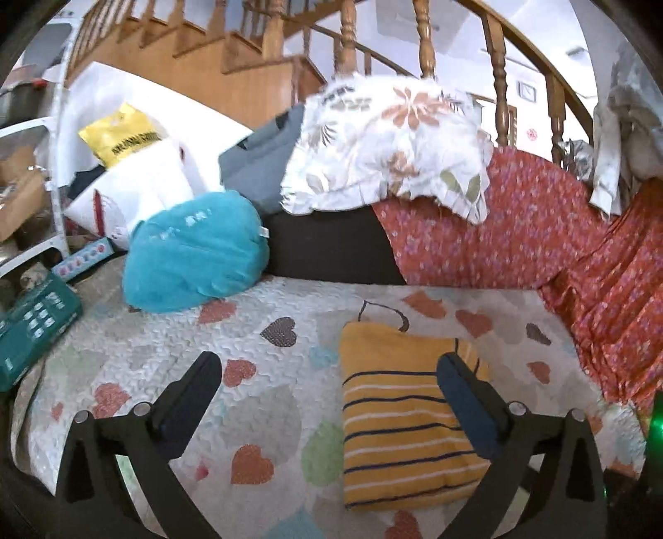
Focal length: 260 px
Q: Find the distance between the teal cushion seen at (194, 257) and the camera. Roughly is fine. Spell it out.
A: forty-nine centimetres
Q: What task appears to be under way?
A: Folding or handling clothing
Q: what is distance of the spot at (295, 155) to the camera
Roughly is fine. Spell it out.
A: fifty-one centimetres
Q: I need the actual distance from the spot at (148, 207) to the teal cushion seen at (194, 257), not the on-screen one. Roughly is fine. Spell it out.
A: thirty-one centimetres
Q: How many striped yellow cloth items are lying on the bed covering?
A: There is one.
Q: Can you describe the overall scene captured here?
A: Two dark gripper jaws reach over a pale quilted surface printed with hearts, where a striped yellow cloth item lies. Behind it are a turquoise bundle, a white floral pillow or cloth, and red patterned fabric. A wooden staircase railing rises in the background, and shelves stand at the left.
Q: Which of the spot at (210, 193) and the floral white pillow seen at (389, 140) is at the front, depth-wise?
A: the floral white pillow seen at (389, 140)
